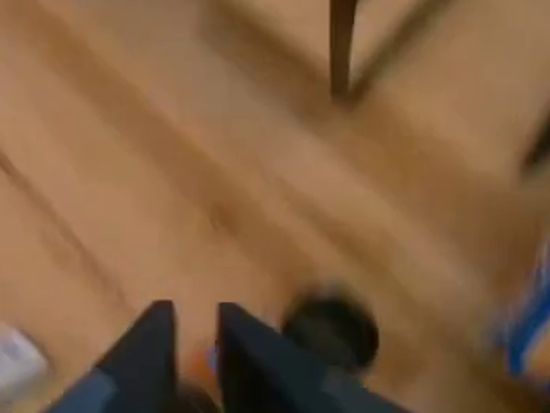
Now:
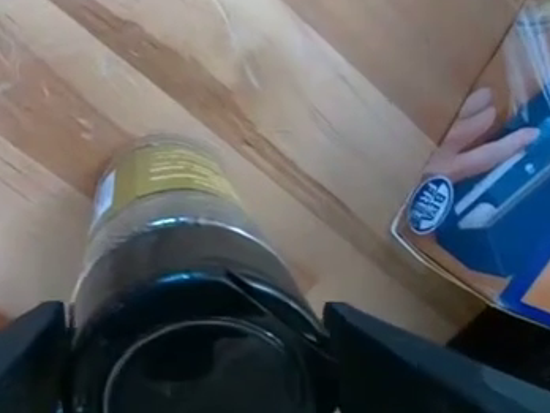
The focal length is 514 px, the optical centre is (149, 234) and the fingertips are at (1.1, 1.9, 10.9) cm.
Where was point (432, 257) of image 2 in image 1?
[505, 359]
